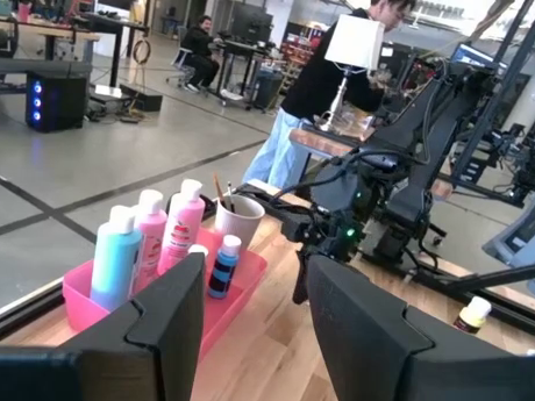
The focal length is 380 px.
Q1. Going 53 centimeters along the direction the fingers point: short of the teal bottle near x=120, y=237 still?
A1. Nope

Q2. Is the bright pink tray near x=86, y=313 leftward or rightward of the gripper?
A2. left

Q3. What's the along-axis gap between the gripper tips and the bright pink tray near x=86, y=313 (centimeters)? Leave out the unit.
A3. 27

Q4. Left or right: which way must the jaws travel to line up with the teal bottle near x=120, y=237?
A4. left

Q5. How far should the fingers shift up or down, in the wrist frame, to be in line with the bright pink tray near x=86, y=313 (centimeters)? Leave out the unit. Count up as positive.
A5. -20

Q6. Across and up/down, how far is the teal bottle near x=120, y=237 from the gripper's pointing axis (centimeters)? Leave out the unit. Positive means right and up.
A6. -13, -12

